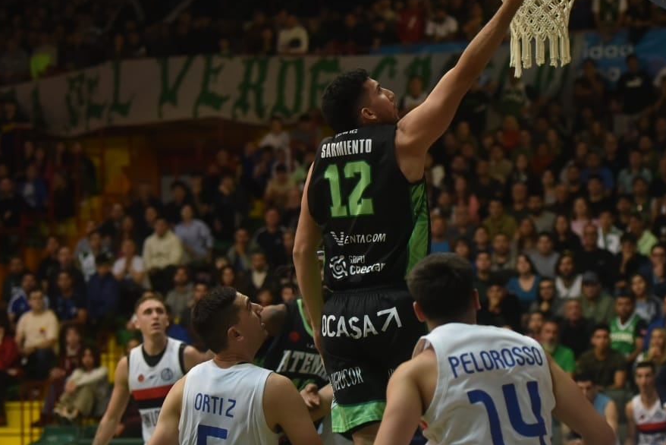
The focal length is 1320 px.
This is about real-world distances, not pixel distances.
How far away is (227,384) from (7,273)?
574 inches

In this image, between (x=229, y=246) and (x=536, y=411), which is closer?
(x=536, y=411)

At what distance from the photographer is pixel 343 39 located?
20.5 m

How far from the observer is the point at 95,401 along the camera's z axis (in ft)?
51.1

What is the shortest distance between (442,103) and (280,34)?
1572cm

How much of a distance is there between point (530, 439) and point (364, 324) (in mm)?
1253

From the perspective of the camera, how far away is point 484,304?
13696 mm

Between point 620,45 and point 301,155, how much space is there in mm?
4631

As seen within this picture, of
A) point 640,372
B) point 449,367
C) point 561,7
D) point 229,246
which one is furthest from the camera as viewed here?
point 229,246

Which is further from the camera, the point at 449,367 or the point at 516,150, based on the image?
the point at 516,150

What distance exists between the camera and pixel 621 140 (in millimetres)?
16540

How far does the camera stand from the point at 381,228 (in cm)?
546

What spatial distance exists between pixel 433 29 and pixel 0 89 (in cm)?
726

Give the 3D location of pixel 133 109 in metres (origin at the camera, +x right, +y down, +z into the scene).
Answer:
(-3.15, -1.78, 20.94)

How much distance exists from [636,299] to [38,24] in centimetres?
1402

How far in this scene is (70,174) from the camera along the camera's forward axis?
20657 mm

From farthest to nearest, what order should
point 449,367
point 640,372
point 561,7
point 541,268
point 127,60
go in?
point 127,60 > point 541,268 > point 640,372 > point 561,7 > point 449,367

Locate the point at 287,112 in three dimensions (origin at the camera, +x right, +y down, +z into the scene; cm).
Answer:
(-69, -167, 2000)

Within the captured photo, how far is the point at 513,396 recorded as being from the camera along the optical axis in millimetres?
4325

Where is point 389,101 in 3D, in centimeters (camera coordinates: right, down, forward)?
(24, -52, 567)

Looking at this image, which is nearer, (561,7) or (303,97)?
(561,7)

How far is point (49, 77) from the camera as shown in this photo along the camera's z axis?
70.4ft

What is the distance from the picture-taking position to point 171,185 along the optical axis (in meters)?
19.1
